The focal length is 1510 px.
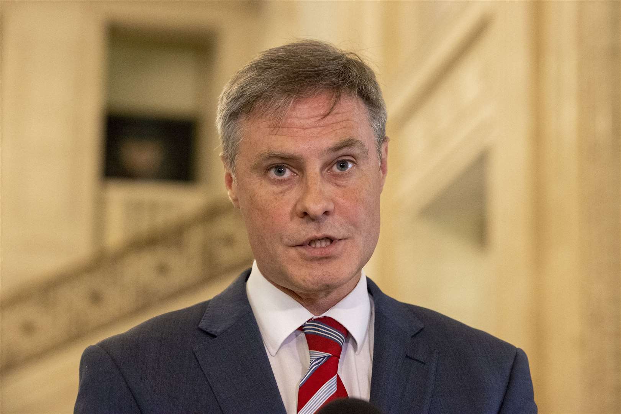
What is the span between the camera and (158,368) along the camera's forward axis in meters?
3.41

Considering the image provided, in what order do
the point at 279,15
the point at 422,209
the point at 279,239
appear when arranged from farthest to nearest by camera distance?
the point at 279,15 > the point at 422,209 > the point at 279,239

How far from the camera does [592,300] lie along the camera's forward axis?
7559 millimetres

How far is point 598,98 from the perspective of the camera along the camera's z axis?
771 centimetres

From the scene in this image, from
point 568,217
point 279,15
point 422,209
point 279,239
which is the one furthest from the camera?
point 279,15

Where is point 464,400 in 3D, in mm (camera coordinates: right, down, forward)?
(351, 439, 3441)

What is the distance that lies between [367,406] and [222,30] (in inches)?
842

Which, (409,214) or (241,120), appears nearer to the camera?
(241,120)

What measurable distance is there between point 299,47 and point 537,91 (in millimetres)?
5248

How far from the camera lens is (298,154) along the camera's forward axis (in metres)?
3.39

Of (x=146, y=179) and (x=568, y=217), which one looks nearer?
(x=568, y=217)

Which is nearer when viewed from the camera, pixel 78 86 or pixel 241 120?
pixel 241 120

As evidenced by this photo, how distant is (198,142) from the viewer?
2416 centimetres

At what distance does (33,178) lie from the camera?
2117 centimetres

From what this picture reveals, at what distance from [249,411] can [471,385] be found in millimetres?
554

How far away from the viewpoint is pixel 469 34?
36.5 feet

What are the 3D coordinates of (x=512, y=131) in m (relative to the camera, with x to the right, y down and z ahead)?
(1.22, -0.45, 9.11)

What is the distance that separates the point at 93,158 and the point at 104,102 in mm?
1665

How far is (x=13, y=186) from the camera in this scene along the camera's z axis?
2100 cm

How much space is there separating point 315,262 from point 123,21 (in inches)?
778

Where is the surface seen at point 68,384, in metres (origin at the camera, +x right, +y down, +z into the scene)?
(-2.90, 2.13, 18.14)

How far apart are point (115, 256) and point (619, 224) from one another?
45.0 feet

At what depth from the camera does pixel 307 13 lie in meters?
19.8
